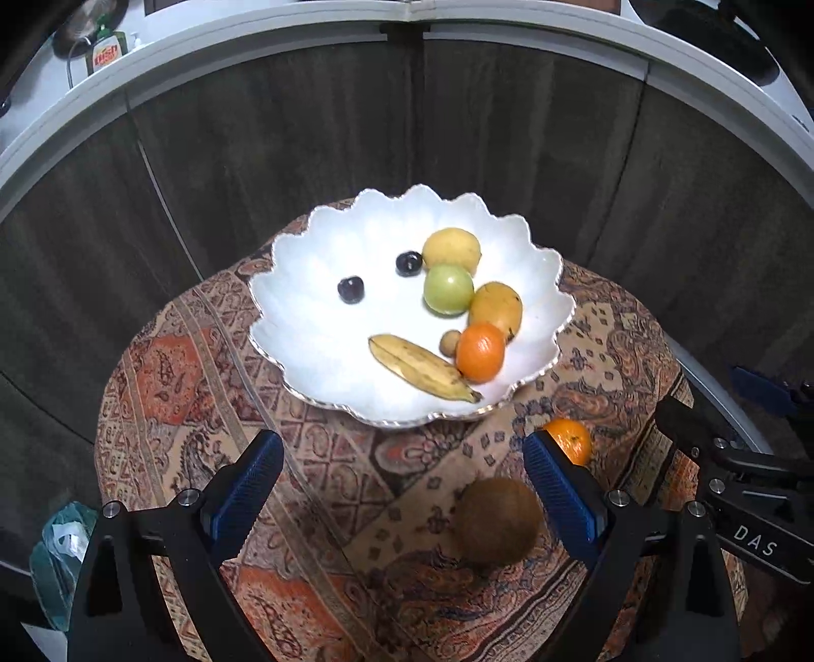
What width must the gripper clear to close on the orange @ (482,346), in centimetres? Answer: approx. 3.7 cm
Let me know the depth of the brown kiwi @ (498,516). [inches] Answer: approx. 6.4 in
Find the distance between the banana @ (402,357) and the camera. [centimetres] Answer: approx. 24.7 cm
